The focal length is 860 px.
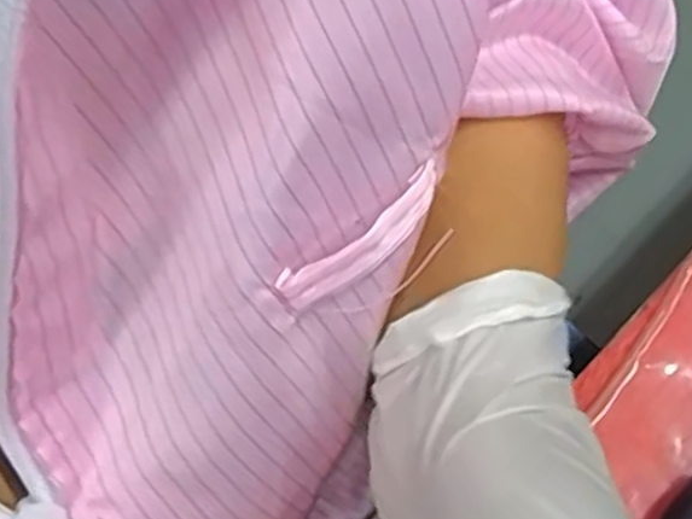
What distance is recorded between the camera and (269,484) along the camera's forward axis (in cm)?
21.7

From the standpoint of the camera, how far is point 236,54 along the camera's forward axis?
175 mm

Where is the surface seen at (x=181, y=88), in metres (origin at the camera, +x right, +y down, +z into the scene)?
(-0.032, -0.034, 0.184)

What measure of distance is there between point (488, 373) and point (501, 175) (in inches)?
2.66

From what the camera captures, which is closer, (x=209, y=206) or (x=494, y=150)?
(x=209, y=206)

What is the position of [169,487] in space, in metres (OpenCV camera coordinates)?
(-0.040, 0.053, 0.212)

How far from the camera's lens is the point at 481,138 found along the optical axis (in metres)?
0.236

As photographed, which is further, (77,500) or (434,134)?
(77,500)

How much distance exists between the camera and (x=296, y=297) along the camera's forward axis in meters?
0.192

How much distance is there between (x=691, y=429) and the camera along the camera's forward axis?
289 mm

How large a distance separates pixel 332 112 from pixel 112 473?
10.2 cm

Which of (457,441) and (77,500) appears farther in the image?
(77,500)

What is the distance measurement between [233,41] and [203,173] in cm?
2.8

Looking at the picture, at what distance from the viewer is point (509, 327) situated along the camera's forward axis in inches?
7.76

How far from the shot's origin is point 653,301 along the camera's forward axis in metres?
0.308

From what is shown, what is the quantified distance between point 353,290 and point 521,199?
61mm

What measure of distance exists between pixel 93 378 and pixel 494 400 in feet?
0.302

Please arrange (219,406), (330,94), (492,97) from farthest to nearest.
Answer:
(492,97) > (219,406) > (330,94)

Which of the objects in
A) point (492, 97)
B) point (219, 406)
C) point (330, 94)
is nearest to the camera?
point (330, 94)

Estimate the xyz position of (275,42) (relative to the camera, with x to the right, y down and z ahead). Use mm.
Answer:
(-13, -41, 169)

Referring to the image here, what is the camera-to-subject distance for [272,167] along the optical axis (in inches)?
6.95

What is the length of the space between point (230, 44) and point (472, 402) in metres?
0.088

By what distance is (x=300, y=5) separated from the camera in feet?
0.542
